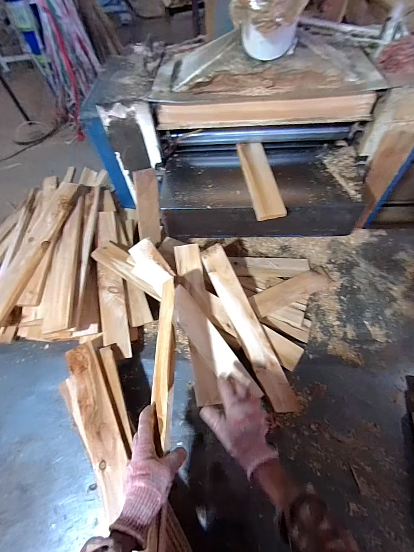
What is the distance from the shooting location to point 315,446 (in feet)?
1.95

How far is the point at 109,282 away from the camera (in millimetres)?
755

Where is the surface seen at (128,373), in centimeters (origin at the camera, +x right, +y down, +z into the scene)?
(-21.7, 26.9, 70.7)

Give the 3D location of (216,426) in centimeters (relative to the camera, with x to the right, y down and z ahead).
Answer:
(1.9, 29.0, 49.3)

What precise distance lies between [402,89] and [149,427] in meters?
0.87

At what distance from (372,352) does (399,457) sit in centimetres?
23.0

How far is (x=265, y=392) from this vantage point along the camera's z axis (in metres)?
0.63

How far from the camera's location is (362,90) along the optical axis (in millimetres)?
569

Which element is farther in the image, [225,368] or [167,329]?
[225,368]

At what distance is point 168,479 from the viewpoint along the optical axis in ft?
1.32

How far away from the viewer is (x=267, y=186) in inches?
25.70

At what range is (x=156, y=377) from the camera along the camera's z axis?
53.6cm

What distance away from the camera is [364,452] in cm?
57.9

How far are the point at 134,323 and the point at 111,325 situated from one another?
0.07m

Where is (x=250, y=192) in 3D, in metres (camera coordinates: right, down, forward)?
(0.113, -0.217, 0.662)

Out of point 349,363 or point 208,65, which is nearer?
point 208,65

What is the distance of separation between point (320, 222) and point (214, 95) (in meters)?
0.41

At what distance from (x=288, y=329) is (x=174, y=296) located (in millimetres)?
349

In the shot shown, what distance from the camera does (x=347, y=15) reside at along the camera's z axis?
3.305 ft

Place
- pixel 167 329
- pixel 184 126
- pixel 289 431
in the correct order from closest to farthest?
1. pixel 167 329
2. pixel 289 431
3. pixel 184 126

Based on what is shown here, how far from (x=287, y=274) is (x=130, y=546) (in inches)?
27.56

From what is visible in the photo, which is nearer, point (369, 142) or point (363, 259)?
point (369, 142)

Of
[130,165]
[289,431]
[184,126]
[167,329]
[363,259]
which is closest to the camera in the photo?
[167,329]
